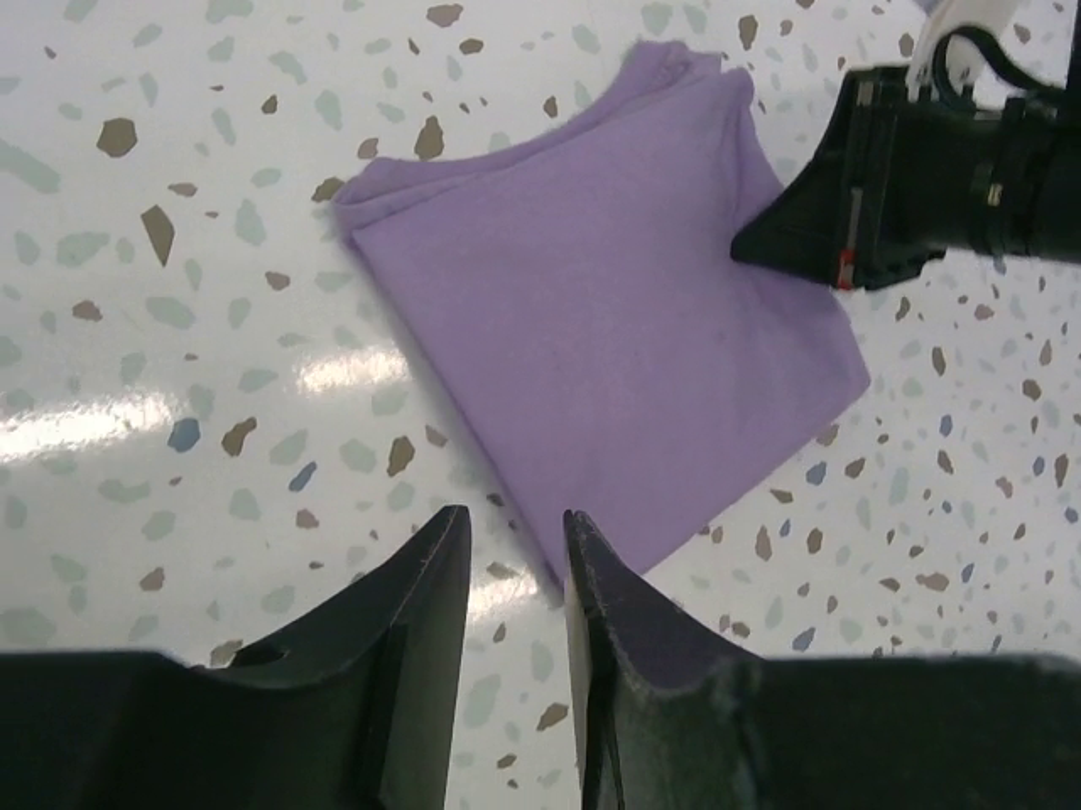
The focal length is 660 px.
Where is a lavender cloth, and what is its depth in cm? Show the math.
Location: (632, 372)
Endpoints: (535, 139), (752, 486)
Size in pixels = sqrt((752 - 535)^2 + (486 - 139)^2) = 409 px
Physical size ≈ 23.1 cm
Distance = focal length * physical size / size in pixels = 660 * 23.1 / 409 = 37.3 cm
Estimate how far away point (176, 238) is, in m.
0.294
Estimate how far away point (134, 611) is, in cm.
27.9
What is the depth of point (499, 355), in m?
0.322
